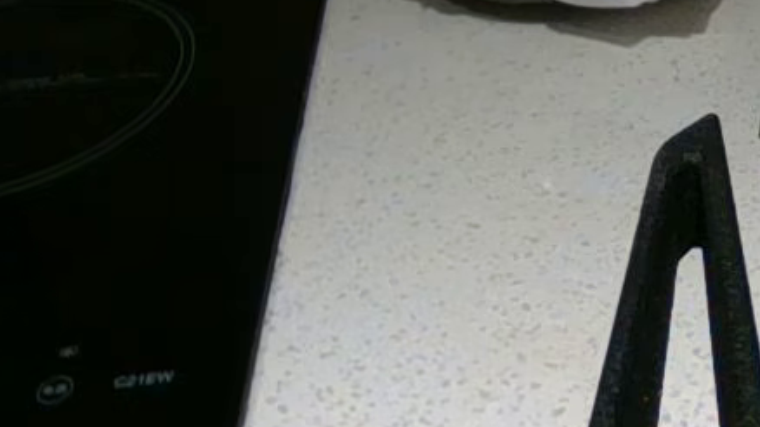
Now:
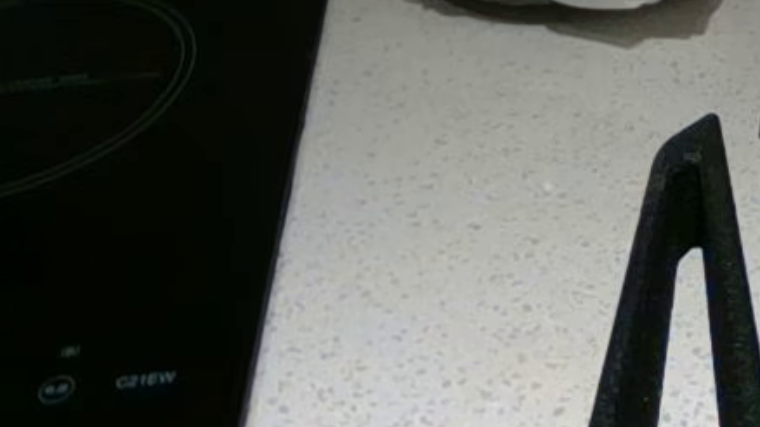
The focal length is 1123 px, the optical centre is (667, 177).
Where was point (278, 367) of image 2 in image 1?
[277, 366]
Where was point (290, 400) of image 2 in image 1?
[289, 400]
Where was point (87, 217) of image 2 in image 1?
[85, 217]
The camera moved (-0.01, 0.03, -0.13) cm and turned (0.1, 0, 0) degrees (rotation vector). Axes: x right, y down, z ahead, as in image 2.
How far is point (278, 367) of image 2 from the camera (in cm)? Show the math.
Same point in image 1: (277, 366)
Lens distortion: small
Corrected for the turn = (277, 366) rotated by (-0.1, 0, 0) degrees = (277, 368)
Parallax in x = 277 - 278 = -1 px, too small to triangulate
Estimated depth: about 41.9 cm
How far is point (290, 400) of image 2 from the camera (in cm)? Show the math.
Same point in image 1: (289, 400)
Lens distortion: small
Corrected for the turn = (289, 400) rotated by (-0.1, 0, 0) degrees = (289, 402)
Parallax in y = 402 - 400 = 2 px, too small to triangulate
Estimated depth: about 40.6 cm
